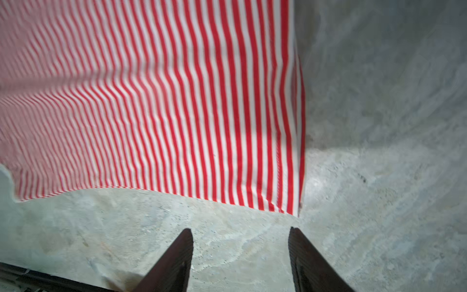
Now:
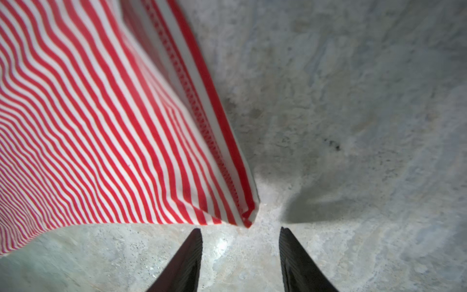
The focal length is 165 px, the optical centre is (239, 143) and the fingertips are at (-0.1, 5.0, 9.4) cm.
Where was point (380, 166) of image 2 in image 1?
[385, 197]
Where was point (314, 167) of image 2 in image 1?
[347, 189]
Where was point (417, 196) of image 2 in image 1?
[399, 219]
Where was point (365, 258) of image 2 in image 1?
[359, 254]
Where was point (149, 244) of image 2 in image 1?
[193, 218]
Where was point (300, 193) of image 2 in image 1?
[332, 203]
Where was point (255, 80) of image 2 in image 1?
[331, 130]
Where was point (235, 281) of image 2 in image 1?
[255, 260]
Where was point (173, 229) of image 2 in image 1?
[223, 209]
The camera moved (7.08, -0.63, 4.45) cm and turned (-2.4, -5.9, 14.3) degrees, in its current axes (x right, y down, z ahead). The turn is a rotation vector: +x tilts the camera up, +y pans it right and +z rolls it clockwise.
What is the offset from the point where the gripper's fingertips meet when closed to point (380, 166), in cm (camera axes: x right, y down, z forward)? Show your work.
In image 1: (385, 197)
Lens distortion: small
Corrected for the turn = (385, 197) rotated by (2.4, 5.9, -14.3) degrees = (426, 151)
Shift in x = 426 - 380 = 46 px
Pixels from centre = 426 - 239 = 187 px
Depth = (focal length * move right - pixels from centre * move ahead) / shift = (165 * 7.08 - 187 * 4.45) / 46 = (1168.2 - 832.15) / 46 = 336.05 / 46 = 7.3 cm
Right of the camera = (x - centre x) * depth / focal length = (380 - 239) * 7.3 / 165 = 6.2 cm
Down from the camera = (y - centre y) * depth / focal length = (166 - 143) * 7.3 / 165 = 1.0 cm
Offset = (right, down, depth) - fingertips = (6.2, 1.0, 7.3) - (-0.1, 5.0, 9.4) = (6.3, -4.0, -2.1) cm
Is that point where the fingertips would close? no
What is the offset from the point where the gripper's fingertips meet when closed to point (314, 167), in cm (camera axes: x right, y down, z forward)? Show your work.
In image 1: (347, 189)
Lens distortion: small
Corrected for the turn = (347, 189) rotated by (2.4, 5.9, -14.3) degrees = (380, 153)
Shift in x = 380 - 314 = 66 px
Pixels from centre = 380 - 239 = 141 px
Depth = (focal length * move right - pixels from centre * move ahead) / shift = (165 * 7.08 - 141 * 4.45) / 66 = (1168.2 - 627.45) / 66 = 540.75 / 66 = 8.2 cm
Right of the camera = (x - centre x) * depth / focal length = (314 - 239) * 8.2 / 165 = 3.7 cm
Down from the camera = (y - centre y) * depth / focal length = (167 - 143) * 8.2 / 165 = 1.2 cm
Offset = (right, down, depth) - fingertips = (3.7, 1.2, 8.2) - (-0.1, 5.0, 9.4) = (3.8, -3.8, -1.2) cm
Is that point where the fingertips would close? no
